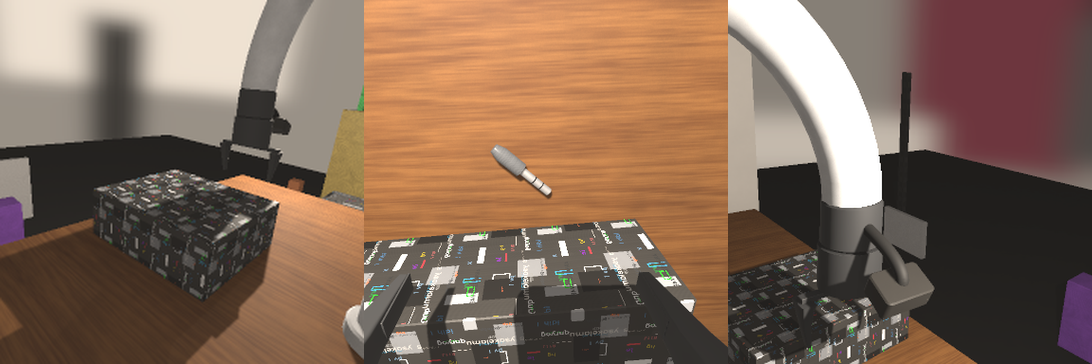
### Which is more close to camera, the box near (500, 298) or the plug near (518, 167)?
the box

### Which is more close to camera, the spot at (408, 117) or the spot at (552, 213)?
the spot at (408, 117)

### Which is more close to camera, the spot at (725, 170) or the spot at (669, 6)?
the spot at (669, 6)

### Which is more close to camera, the spot at (610, 130) or the spot at (596, 323)?
the spot at (596, 323)

